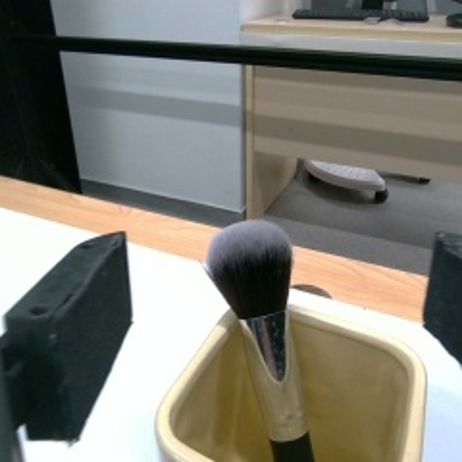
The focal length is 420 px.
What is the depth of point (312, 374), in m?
0.188
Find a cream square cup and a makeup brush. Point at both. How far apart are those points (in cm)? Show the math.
Cream square cup: at (362, 372), depth: about 17.6 cm
Makeup brush: at (249, 260), depth: about 16.0 cm
Gap in the image plane: about 6.8 cm
Depth gap = 17.6 - 16.0 = 1.6 cm
Straight-line distance = sqrt(gap in the image plane^2 + depth gap^2) = sqrt(6.8^2 + 1.6^2) = 7.0 cm
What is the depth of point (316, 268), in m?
0.418
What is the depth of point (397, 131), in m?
1.254
